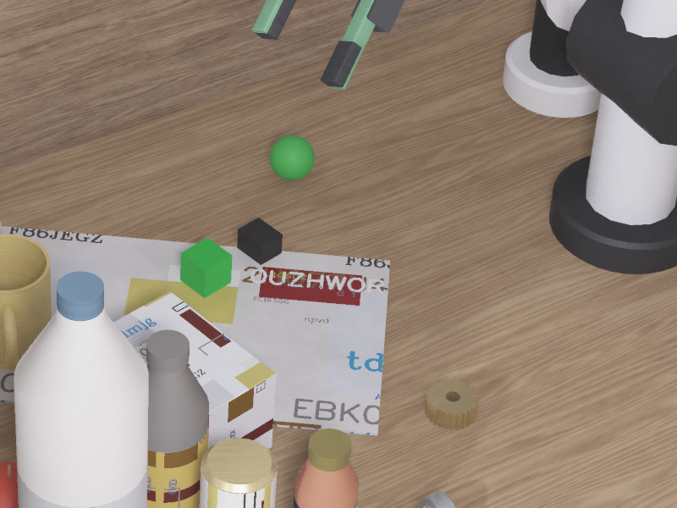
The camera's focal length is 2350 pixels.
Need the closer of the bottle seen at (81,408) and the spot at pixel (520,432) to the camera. The bottle seen at (81,408)
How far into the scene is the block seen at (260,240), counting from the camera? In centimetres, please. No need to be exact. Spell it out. One hundred ninety-eight centimetres
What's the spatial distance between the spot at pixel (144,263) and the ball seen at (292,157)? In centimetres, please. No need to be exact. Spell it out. Seventeen centimetres
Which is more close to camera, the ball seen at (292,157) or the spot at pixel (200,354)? The spot at pixel (200,354)
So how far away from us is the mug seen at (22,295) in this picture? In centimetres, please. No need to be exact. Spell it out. One hundred eighty-three centimetres
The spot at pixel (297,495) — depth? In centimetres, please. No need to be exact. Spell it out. One hundred sixty-seven centimetres
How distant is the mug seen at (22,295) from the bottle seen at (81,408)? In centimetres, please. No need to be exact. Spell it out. Thirty-four centimetres
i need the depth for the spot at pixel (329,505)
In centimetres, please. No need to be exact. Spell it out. One hundred sixty-six centimetres
